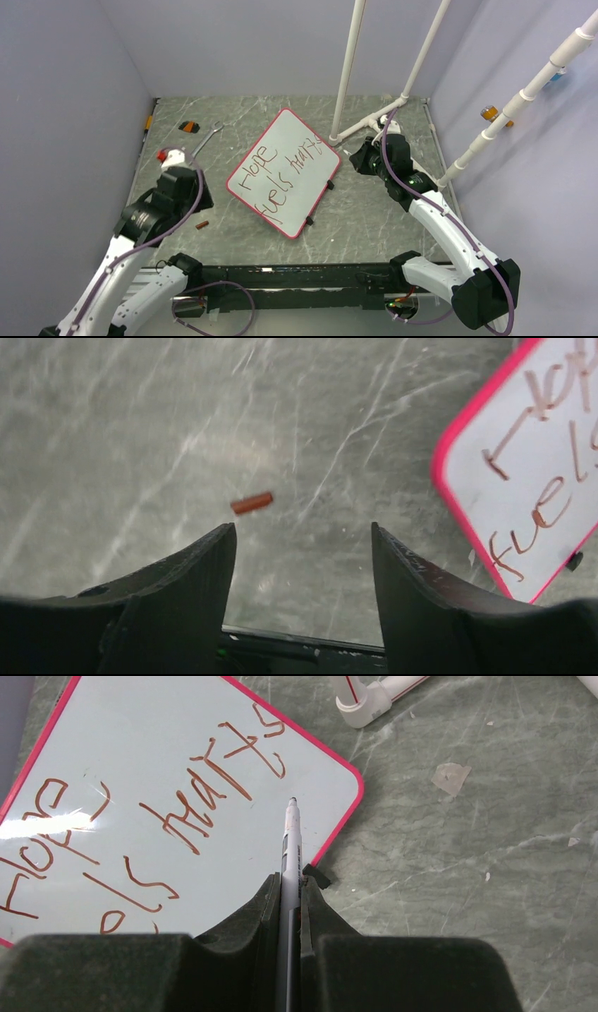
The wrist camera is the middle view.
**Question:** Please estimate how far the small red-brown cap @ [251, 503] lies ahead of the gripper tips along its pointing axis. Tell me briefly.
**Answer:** About 11.8 centimetres, forward only.

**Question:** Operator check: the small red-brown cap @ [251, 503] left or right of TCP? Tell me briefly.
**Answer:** Left.

